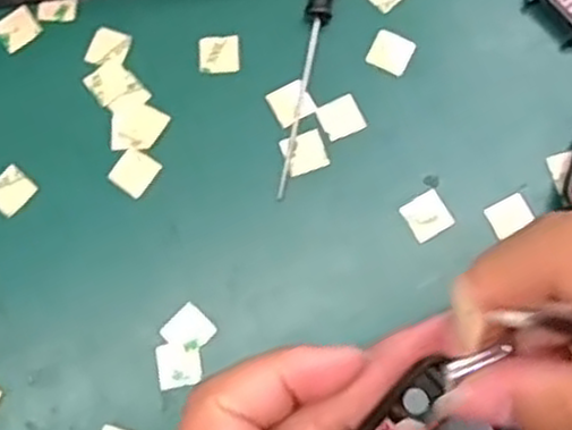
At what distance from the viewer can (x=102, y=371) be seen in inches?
12.37

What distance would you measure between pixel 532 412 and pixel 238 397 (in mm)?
76

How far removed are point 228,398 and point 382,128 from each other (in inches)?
5.49

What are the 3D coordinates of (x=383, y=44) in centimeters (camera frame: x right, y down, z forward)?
(4.0, -6.9, 33.0)

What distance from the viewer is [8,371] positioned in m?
0.32

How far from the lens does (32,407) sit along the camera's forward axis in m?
0.31

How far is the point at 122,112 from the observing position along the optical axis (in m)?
0.33

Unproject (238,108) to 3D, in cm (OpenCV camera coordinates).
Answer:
(-1.9, -4.3, 32.9)

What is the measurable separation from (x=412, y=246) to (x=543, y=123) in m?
0.07

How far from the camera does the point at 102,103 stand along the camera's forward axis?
33.2cm

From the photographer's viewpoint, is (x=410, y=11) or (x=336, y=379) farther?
(x=410, y=11)

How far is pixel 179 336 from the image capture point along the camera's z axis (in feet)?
1.03

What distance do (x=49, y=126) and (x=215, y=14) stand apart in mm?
81

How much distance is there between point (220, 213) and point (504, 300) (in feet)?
0.47

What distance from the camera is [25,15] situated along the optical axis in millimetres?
340

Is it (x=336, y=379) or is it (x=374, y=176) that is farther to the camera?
(x=374, y=176)

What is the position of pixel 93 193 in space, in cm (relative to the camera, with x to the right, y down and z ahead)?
(-7.5, -0.9, 32.6)

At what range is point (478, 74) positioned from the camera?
0.33 m

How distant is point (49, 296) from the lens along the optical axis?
1.051ft

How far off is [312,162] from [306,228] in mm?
26
